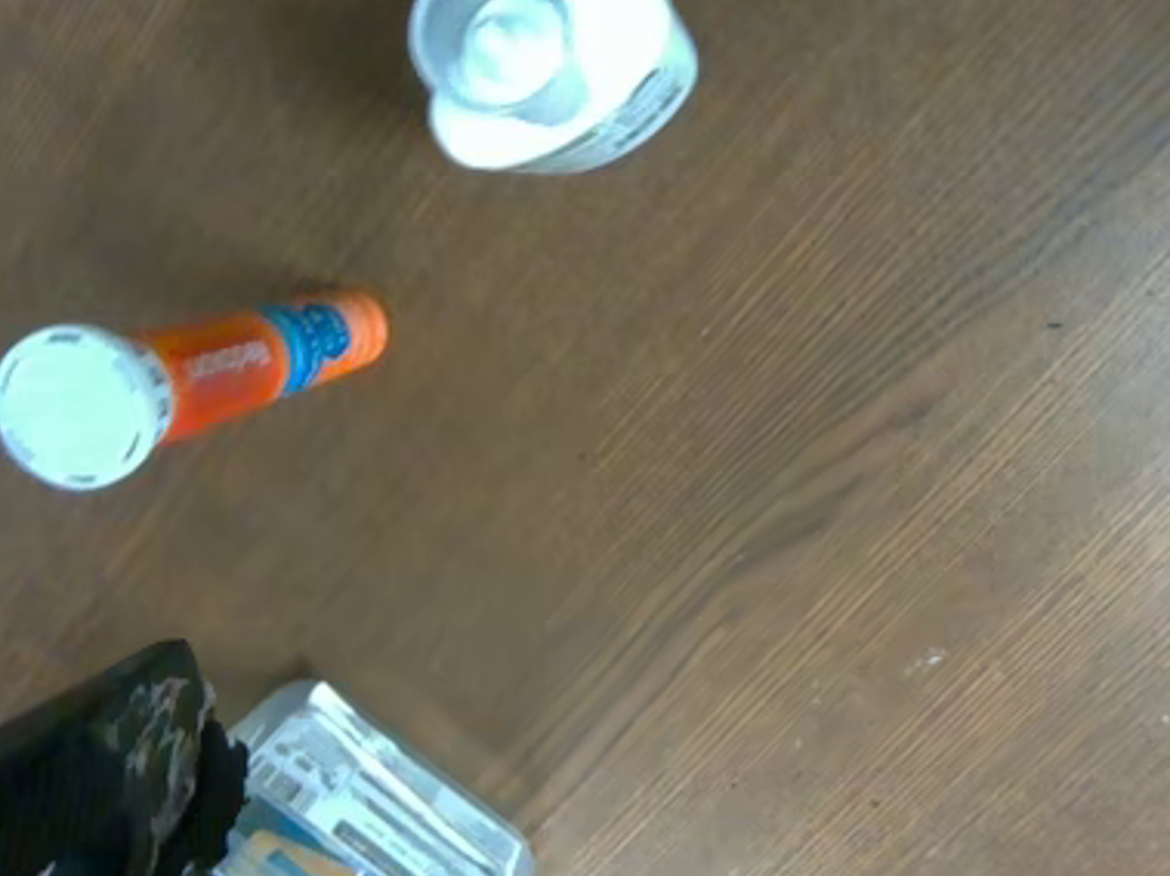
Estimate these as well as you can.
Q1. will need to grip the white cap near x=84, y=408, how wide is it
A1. 3.5 centimetres, roughly.

